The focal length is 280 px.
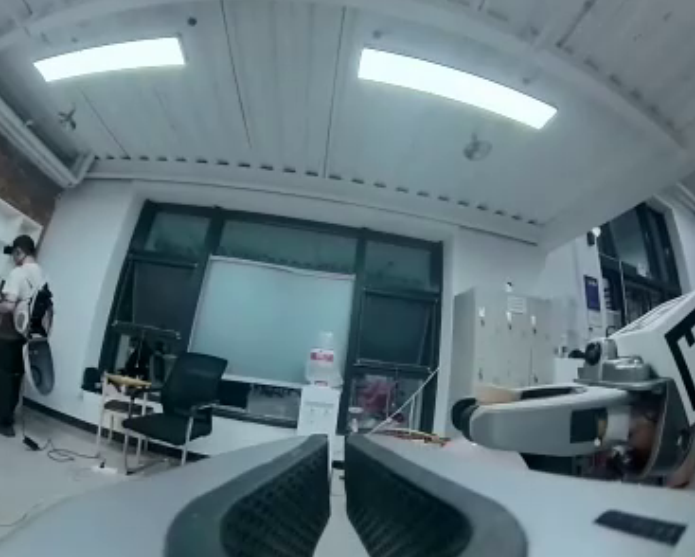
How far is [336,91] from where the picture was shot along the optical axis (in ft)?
6.102

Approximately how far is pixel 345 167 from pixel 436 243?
140.4cm

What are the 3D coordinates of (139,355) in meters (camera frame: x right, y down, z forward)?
(-2.162, 0.775, 2.492)

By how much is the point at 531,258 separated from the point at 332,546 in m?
3.422

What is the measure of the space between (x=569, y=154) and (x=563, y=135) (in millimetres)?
248

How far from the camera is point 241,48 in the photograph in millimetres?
1532

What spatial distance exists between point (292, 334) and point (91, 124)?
294.9 centimetres

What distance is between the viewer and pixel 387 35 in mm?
1420

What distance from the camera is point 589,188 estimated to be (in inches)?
90.27

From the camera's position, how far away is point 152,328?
2557 millimetres

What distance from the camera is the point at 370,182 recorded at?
2858 mm

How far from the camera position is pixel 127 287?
2.634 m

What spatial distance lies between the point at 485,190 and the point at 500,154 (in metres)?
0.536

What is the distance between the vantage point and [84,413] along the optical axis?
189.0cm

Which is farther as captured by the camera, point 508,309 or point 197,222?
point 197,222

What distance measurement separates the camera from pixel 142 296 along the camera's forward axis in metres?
2.676

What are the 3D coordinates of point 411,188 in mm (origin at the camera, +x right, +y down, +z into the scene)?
(659, -924, 2861)

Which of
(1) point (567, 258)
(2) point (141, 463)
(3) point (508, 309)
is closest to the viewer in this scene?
(2) point (141, 463)

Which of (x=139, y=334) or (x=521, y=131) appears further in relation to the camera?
(x=139, y=334)

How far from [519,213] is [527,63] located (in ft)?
6.054

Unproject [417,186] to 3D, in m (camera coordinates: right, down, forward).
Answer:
(0.709, -0.933, 2.819)

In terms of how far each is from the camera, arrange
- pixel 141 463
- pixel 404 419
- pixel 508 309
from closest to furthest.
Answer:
pixel 141 463 < pixel 508 309 < pixel 404 419
